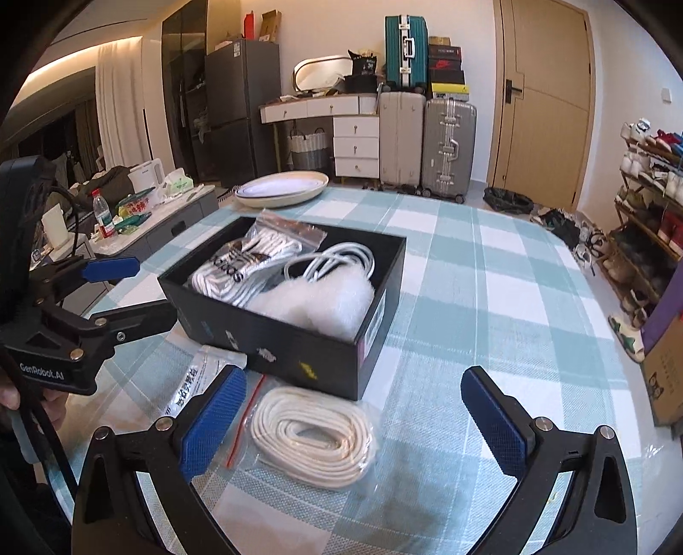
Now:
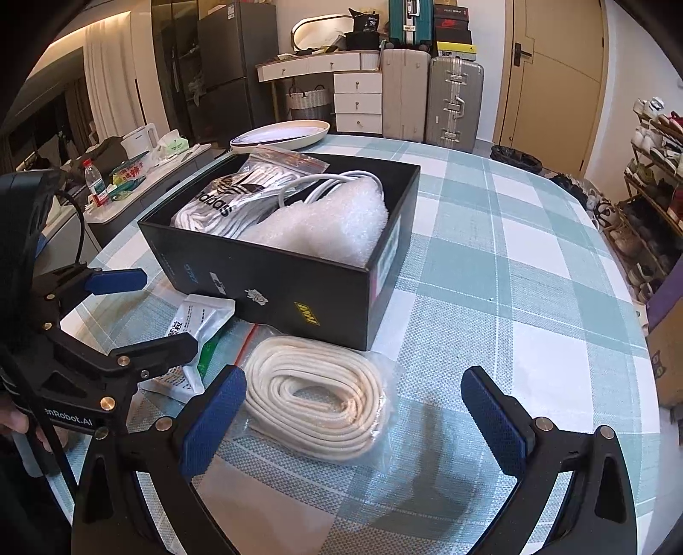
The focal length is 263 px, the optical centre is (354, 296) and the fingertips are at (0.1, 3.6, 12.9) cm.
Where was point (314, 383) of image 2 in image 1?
[313, 425]
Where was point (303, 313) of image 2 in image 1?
[305, 370]
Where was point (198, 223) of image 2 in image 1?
[214, 286]
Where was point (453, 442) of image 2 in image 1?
[431, 475]
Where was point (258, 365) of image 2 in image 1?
[267, 410]
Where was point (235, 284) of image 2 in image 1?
[248, 343]
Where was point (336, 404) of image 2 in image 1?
[332, 443]
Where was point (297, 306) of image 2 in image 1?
[300, 364]
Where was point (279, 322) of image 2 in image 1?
[285, 374]
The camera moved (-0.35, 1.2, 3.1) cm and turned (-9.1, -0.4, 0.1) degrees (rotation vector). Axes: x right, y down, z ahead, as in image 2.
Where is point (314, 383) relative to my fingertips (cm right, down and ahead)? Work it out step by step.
Same point in image 1: (313, 425)
Lens distortion: small
With the camera's turn undone = (313, 425) rotated by (9.1, 0.4, -0.1) degrees = (318, 377)
Disparity in y = 377 - 383 = -6 px, too small to triangulate
Depth: about 12.4 cm
Right of the camera: about -2.0 cm
Down from the camera: about 4.3 cm
Offset = (right, down, depth) - fingertips = (-2.0, 4.3, 12.4) - (0.1, 3.6, 12.9) = (-2.1, 0.7, -0.5) cm
Between the fingers? maybe
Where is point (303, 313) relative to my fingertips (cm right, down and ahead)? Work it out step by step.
Same point in image 1: (305, 370)
Lens distortion: too large to triangulate
Depth: about 13.1 cm
Right of the camera = (x - centre x) * depth / focal length = (303 - 354) * 13.1 / 263 = -2.5 cm
Down from the camera = (y - centre y) * depth / focal length = (313 - 296) * 13.1 / 263 = 0.8 cm
Offset = (right, down, depth) - fingertips = (-2.5, 0.8, 13.1) - (0.1, 3.6, 12.9) = (-2.6, -2.8, 0.2) cm
Between the fingers? no
